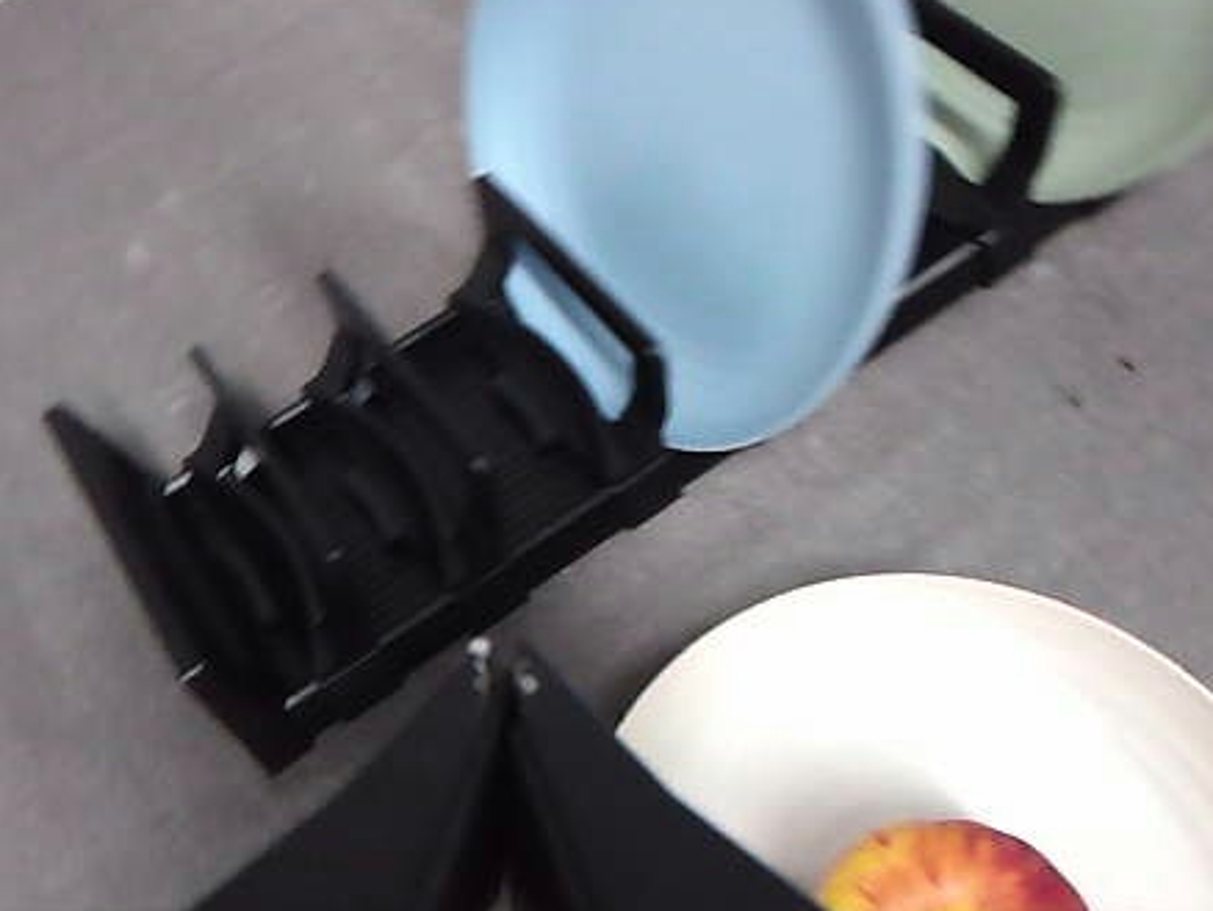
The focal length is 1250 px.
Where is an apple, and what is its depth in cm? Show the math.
Pixel: (915, 873)
Opposite edges: (829, 873), (1059, 873)
Apparent span = 1059 − 829 = 230 px
Physical span ≈ 5.2 cm
Depth = focal length × physical span / apparent span = 1250 × 5.2 / 230 = 28.3 cm
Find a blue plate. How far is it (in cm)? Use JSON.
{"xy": [693, 95], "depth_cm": 41.5}
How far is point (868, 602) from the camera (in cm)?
38.9
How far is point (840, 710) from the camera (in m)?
0.388
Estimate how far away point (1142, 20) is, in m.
0.428
